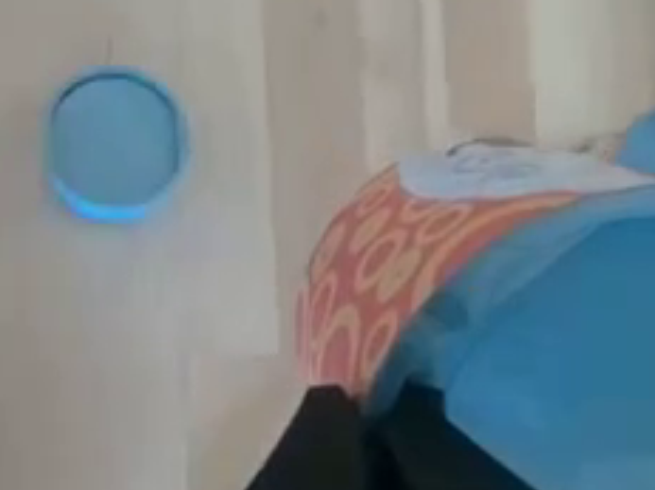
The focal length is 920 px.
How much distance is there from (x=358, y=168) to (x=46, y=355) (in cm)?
17.5

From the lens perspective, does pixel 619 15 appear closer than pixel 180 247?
No

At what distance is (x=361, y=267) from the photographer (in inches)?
4.86

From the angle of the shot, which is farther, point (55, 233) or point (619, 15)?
point (619, 15)

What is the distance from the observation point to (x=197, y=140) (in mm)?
441

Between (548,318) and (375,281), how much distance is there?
2.3 centimetres

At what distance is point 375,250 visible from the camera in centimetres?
12.4

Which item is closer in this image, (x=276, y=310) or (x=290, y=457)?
(x=290, y=457)

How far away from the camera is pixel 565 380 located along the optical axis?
0.399 ft

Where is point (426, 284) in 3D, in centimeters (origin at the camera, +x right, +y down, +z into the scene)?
(1.1, 0.5, 10.5)

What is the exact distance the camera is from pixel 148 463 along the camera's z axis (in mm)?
416

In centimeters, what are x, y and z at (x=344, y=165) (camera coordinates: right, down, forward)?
(0.8, -3.9, 46.0)

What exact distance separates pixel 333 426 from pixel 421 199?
4.5 centimetres

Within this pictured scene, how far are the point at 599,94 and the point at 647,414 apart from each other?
1.327 ft

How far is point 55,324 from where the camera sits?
1.356 ft

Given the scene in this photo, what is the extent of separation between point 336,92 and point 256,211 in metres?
0.073

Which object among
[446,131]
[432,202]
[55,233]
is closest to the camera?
[432,202]

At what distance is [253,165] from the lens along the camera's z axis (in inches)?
17.61

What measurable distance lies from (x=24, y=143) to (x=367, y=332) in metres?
0.347

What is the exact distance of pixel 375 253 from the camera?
4.84 inches

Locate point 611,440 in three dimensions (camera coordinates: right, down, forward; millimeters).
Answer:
(37, 26, 124)

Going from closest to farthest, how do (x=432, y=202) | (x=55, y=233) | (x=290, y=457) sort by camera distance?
(x=290, y=457)
(x=432, y=202)
(x=55, y=233)

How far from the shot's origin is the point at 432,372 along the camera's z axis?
0.103m
